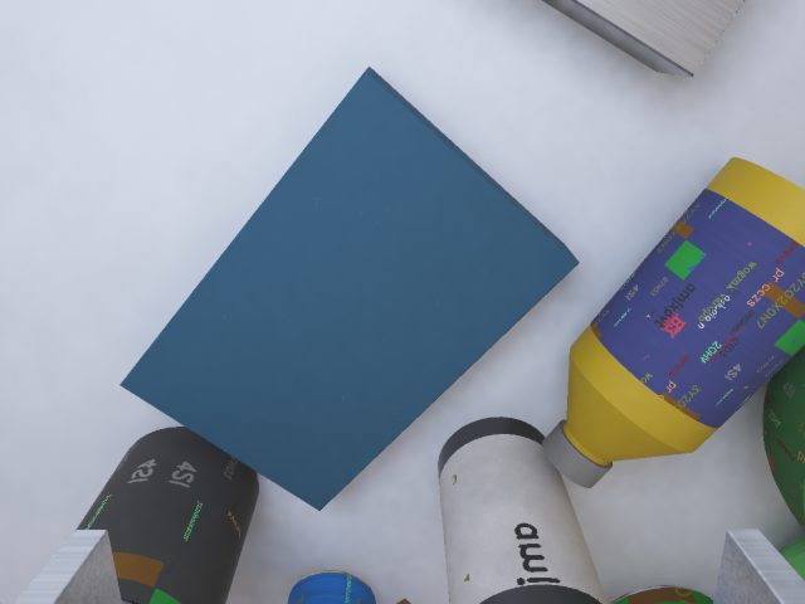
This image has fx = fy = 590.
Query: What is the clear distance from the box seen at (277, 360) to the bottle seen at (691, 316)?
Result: 1 inch
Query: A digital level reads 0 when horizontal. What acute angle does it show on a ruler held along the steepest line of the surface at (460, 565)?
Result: 90°
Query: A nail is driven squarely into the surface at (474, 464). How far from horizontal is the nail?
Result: 0°
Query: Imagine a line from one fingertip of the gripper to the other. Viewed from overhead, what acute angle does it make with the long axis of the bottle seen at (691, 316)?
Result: 57°
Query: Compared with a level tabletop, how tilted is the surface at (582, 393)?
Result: 72°
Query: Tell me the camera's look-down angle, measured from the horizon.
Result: 66°
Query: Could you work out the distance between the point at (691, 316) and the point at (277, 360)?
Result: 7 inches
